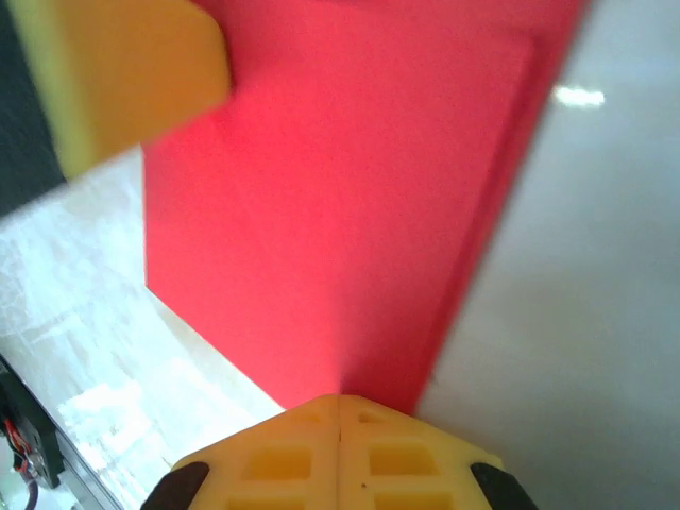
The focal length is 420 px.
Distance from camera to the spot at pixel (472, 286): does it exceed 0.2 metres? No.
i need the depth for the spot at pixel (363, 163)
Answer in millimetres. 71
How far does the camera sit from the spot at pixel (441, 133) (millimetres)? 62
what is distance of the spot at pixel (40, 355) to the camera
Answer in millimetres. 252
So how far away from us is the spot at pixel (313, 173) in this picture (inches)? 3.1
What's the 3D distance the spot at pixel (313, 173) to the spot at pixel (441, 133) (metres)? 0.026
